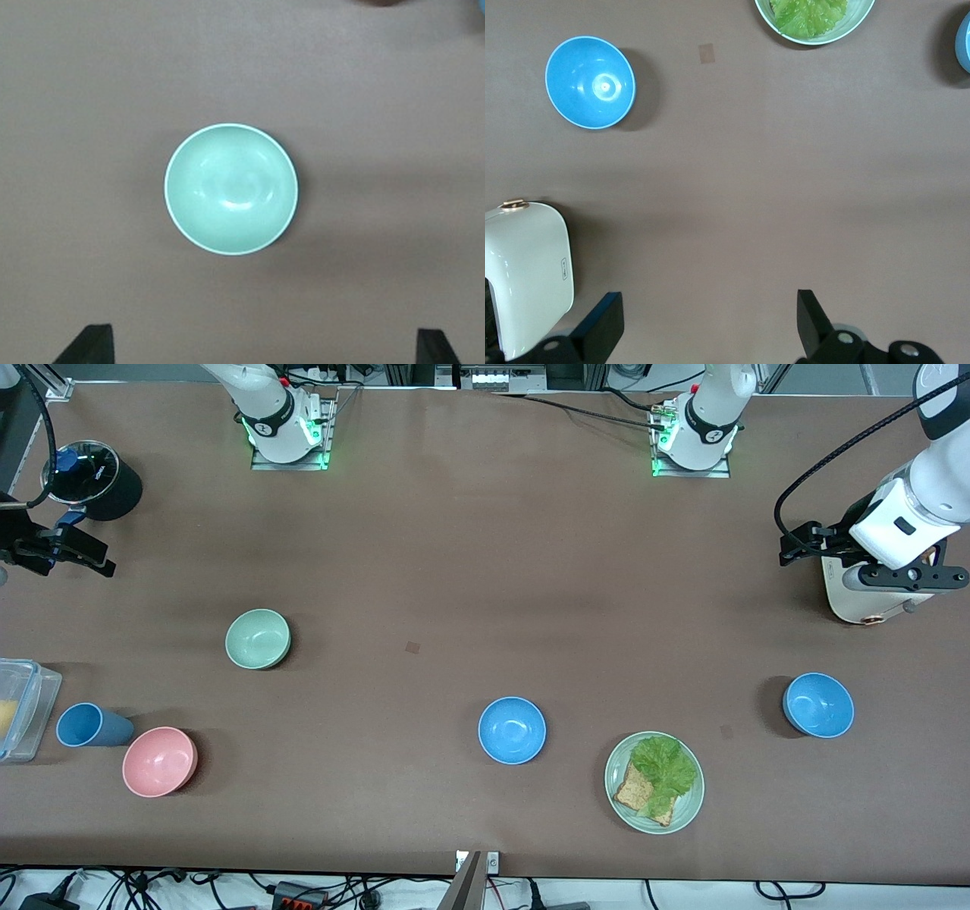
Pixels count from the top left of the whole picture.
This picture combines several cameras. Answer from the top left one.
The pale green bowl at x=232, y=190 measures 14 cm across.
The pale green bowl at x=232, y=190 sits 57 cm from the camera.
